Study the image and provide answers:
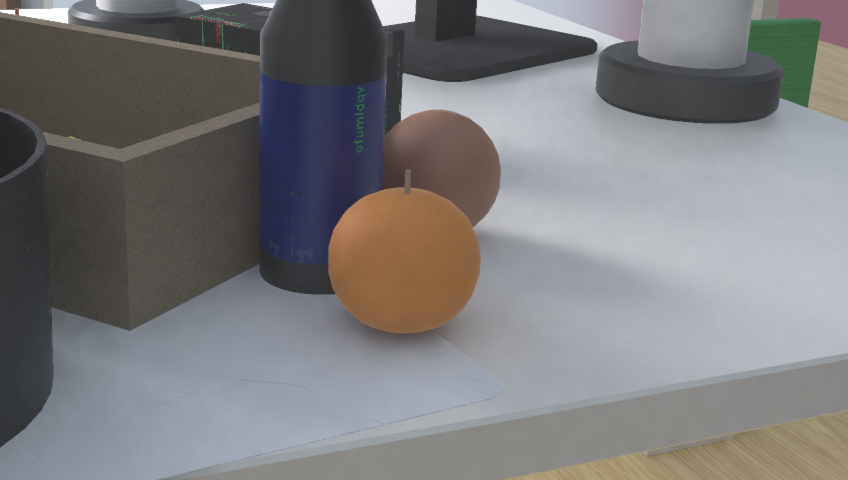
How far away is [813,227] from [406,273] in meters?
0.299

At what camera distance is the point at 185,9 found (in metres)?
1.045

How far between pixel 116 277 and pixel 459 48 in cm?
59.9

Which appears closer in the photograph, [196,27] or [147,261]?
[147,261]

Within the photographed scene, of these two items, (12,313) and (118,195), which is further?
(118,195)

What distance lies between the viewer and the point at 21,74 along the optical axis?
77.4cm

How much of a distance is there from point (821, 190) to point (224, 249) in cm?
38.8

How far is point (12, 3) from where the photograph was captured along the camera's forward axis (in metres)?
2.417

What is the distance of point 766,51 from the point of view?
2518 mm

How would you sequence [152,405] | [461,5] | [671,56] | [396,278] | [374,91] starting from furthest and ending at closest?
1. [461,5]
2. [671,56]
3. [374,91]
4. [396,278]
5. [152,405]

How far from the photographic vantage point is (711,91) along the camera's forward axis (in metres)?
0.895

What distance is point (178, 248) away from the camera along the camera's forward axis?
54.6 centimetres

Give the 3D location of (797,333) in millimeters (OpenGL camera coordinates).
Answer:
(168, -42, -559)

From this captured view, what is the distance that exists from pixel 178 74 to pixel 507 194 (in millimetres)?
203

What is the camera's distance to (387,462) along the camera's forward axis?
0.457 m

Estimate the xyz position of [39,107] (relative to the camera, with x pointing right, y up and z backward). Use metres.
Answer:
(-0.240, 0.083, -0.775)

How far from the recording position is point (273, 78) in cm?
54.7

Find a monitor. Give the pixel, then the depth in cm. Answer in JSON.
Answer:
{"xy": [479, 45], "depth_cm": 108.7}
